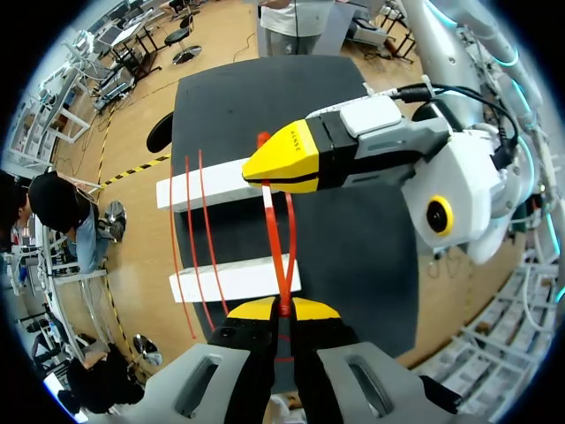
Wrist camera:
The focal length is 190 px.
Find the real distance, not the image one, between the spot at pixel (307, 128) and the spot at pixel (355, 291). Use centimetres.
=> 48.4 cm
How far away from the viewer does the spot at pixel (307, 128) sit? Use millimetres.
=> 93 mm
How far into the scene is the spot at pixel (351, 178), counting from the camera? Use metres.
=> 0.129 m
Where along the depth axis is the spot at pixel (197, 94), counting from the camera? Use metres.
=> 0.478 m
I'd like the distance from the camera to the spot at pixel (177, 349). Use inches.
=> 45.1 in
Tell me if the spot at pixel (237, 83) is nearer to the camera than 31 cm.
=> No
